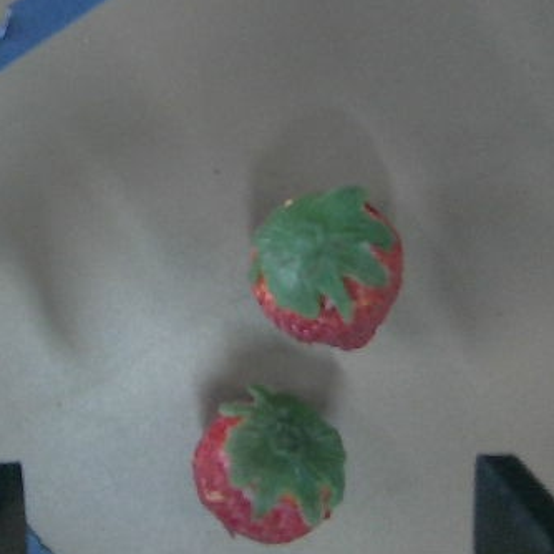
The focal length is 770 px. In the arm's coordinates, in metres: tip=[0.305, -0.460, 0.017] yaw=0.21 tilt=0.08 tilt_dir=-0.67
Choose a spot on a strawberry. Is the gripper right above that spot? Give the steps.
Strawberry: pixel (267, 463)
Spot straight below the gripper: (244, 479)
Gap right in the image ≈ 0.005 m
Gap up in the image ≈ 0.003 m
Image right, in the arm's axes = (cos(yaw), sin(yaw)) = (cos(0.21), sin(0.21)) = (0.978, 0.208)
Image up, in the arm's axes = (-sin(yaw), cos(yaw)) = (-0.208, 0.978)
Move = gap right * image right + gap up * image up = 0.005 * (0.978, 0.208) + 0.003 * (-0.208, 0.978) = (0.004, 0.004) m
Target = tip + move = (0.305, -0.460) + (0.004, 0.004) = (0.309, -0.456) m
Distance to move = sqrt(0.004^2 + 0.004^2) = 0.006 m
Lined up (within 0.02 m)? 0.006 < 0.02, so yes
